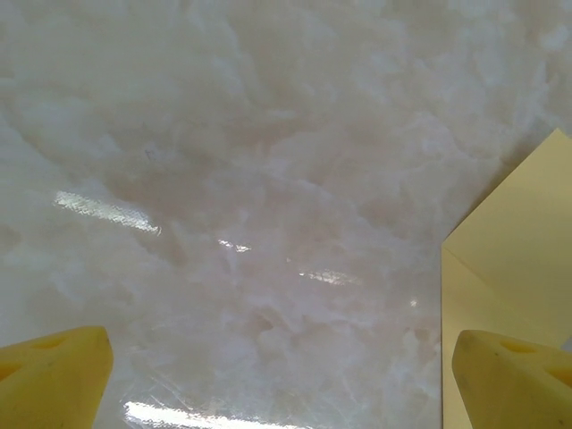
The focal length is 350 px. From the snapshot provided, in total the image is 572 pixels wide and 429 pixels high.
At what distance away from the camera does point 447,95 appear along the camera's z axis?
0.678 ft

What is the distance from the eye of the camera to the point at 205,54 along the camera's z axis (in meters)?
0.171

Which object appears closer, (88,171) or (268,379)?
(88,171)

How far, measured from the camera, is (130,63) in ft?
0.532

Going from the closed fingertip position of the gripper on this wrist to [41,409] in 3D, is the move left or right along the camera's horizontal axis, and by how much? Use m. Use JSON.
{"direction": "left", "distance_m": 0.048}

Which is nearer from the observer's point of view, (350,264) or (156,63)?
(156,63)

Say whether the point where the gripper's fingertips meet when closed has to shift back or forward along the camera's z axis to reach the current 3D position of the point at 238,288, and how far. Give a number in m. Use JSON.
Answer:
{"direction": "forward", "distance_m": 0.083}

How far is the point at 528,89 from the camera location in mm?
223

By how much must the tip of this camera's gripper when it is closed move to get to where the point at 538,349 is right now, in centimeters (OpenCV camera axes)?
(5.7, -0.5, -1.6)

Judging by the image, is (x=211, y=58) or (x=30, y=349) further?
(x=211, y=58)

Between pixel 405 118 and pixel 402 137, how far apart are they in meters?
0.011

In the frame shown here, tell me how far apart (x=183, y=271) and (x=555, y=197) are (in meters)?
0.239

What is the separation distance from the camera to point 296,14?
182mm

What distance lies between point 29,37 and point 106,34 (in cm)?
3.1

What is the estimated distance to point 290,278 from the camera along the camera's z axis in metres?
0.184

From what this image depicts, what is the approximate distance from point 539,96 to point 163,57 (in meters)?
0.231

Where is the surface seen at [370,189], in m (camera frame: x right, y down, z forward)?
(0.050, -0.015, 0.195)

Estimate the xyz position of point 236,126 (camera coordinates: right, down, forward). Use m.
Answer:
(-0.022, -0.045, 0.175)

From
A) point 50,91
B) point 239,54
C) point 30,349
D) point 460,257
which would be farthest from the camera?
point 460,257

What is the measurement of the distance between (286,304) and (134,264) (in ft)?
0.254

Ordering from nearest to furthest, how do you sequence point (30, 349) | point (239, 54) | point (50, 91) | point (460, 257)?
point (30, 349), point (50, 91), point (239, 54), point (460, 257)

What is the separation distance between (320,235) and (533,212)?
147mm

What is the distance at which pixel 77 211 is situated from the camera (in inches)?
6.18

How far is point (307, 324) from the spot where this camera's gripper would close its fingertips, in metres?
0.096

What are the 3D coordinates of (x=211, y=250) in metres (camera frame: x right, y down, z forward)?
(-0.034, 0.016, 0.173)

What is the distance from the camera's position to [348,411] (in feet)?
0.633

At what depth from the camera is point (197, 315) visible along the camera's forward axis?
0.563 ft
